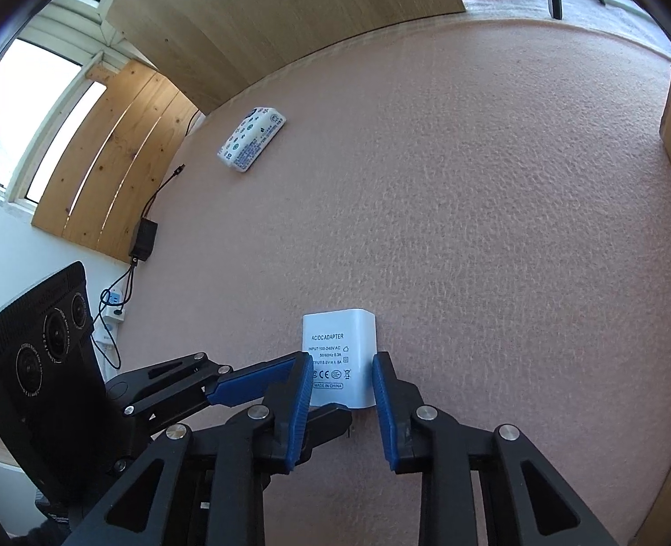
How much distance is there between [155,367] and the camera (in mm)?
136

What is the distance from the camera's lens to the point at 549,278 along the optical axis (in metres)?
0.098

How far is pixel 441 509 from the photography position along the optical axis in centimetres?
3.9

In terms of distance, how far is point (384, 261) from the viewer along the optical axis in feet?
0.492

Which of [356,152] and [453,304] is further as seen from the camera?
[356,152]

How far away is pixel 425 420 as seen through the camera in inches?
2.79

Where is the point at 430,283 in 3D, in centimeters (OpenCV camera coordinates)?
(4.7, 0.5, 13.2)

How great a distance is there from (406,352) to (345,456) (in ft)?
0.219

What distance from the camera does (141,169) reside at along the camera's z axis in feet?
1.560

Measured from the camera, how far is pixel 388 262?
0.487ft

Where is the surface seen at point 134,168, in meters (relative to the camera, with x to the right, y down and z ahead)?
(-0.450, -0.242, 0.462)

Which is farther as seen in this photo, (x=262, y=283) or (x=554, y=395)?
(x=262, y=283)

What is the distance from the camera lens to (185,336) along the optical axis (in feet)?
0.821

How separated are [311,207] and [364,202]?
0.144 feet

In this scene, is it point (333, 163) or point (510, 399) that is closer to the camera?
point (510, 399)

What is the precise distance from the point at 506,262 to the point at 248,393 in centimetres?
14.5

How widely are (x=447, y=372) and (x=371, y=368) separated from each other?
36 millimetres

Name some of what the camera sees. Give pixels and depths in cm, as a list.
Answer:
- pink felt mat (474, 203): 13.0 cm
